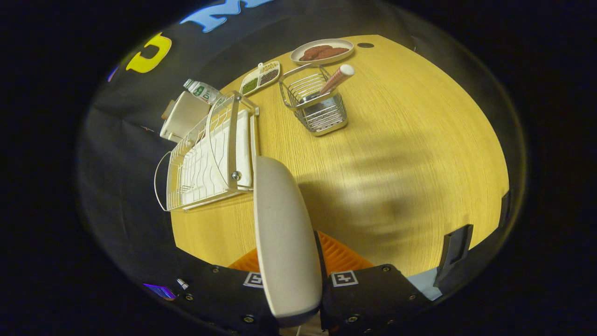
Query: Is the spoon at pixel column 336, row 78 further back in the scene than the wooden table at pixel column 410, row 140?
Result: no
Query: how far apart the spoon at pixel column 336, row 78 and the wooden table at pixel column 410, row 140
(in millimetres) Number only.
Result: 155
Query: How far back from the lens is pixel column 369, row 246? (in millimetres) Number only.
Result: 174
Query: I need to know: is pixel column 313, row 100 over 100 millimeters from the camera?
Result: yes
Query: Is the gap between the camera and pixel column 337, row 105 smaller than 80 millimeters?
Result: no
